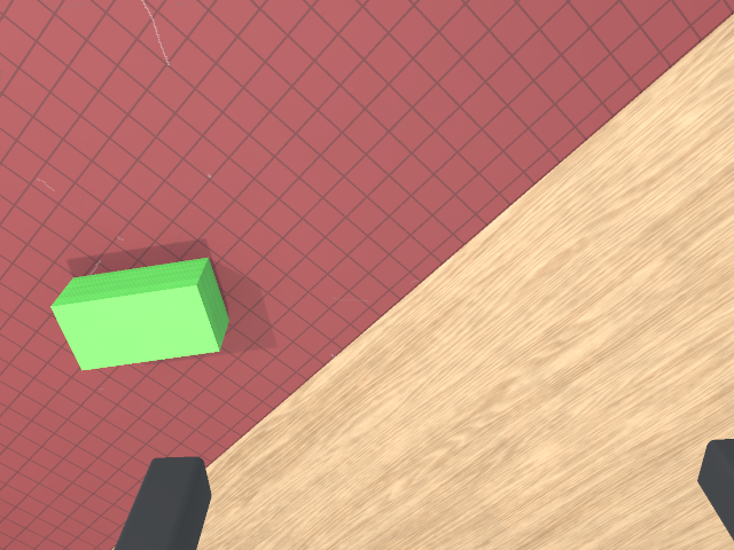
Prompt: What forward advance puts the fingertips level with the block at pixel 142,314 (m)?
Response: 0.165

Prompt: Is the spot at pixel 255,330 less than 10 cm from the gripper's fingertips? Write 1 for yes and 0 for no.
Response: 0

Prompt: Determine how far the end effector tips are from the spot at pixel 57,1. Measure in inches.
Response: 9.2

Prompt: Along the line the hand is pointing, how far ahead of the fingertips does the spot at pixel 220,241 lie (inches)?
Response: 7.5

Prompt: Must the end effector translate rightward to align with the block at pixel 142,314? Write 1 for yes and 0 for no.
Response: 0

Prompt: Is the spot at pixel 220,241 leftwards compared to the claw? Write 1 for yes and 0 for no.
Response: 1

